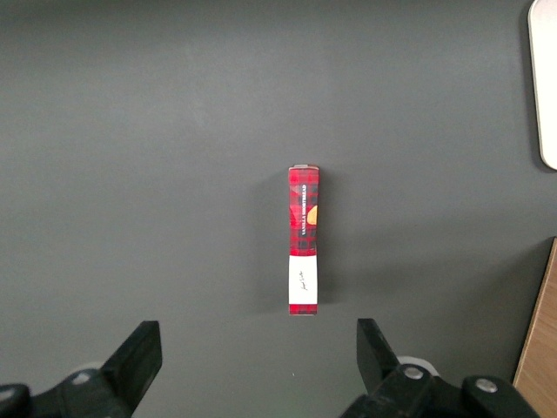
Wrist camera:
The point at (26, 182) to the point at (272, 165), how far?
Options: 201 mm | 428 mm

428 mm

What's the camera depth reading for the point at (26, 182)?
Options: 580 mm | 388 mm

580 mm

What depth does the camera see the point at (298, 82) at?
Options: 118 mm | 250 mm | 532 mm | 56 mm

532 mm

